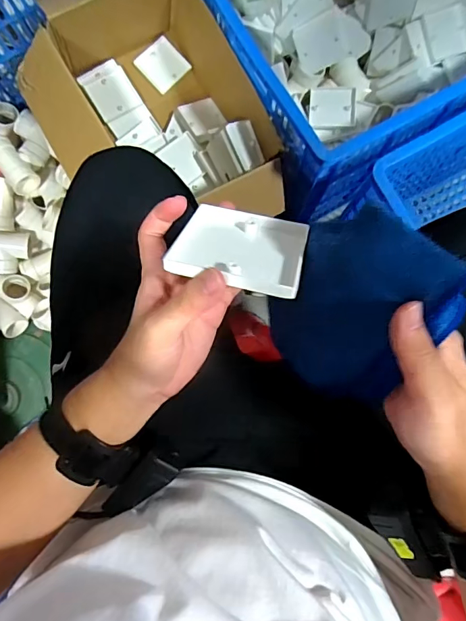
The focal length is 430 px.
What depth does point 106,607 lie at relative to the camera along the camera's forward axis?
24.0 centimetres

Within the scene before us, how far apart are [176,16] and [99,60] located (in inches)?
6.52

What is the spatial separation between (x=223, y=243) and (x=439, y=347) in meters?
0.15

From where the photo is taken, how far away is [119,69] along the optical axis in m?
0.83

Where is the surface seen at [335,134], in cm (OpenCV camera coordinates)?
(18.7, -31.9, 78.4)

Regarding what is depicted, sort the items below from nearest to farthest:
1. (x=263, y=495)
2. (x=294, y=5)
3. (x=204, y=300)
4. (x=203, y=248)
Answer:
(x=204, y=300), (x=203, y=248), (x=263, y=495), (x=294, y=5)

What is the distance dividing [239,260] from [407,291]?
10.9 centimetres

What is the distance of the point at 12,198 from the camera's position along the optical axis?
0.88 m

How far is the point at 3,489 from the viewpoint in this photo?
0.31 meters

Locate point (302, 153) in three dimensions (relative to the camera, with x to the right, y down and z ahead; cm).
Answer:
(11.5, -26.0, 71.7)

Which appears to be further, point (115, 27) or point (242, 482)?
point (115, 27)

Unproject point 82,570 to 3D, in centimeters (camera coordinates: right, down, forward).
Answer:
(-9.5, 16.5, 27.4)

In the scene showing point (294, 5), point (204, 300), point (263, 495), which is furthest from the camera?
point (294, 5)

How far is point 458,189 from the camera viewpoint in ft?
3.33

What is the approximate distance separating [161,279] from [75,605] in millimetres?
200

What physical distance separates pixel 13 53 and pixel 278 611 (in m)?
0.96

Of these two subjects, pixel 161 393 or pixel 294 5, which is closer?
pixel 161 393

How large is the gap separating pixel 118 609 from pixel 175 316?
0.17 meters

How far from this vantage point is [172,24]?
811 mm

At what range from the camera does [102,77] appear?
82.2 cm

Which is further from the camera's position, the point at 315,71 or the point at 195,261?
the point at 315,71

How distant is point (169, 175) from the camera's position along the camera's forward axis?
19.24 inches

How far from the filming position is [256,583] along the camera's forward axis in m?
0.28
